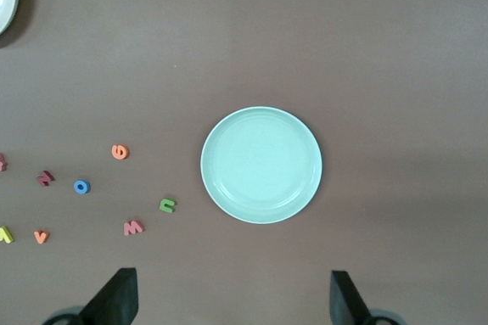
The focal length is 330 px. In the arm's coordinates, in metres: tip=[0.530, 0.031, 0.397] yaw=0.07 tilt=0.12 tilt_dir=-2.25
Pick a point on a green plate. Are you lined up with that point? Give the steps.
Green plate: at (262, 165)
Where the gripper would land: (268, 146)
Gap right in the image ≈ -0.010 m
Gap up in the image ≈ -0.032 m
Image right, in the arm's axes = (cos(yaw), sin(yaw)) = (cos(0.07), sin(0.07)) = (0.998, 0.070)
Image up, in the arm's axes = (-sin(yaw), cos(yaw)) = (-0.070, 0.998)
Move = gap right · image right + gap up · image up = -0.010 · (0.998, 0.070) + (-0.032) · (-0.070, 0.998) = (-0.008, -0.033) m
Goal = tip + move = (0.530, 0.031) + (-0.008, -0.033) = (0.522, -0.002) m
Distance to move = √((-0.008)² + (-0.033)²) = 0.034 m
Lined up (within 0.02 m)? 0.034 ≥ 0.02, so no
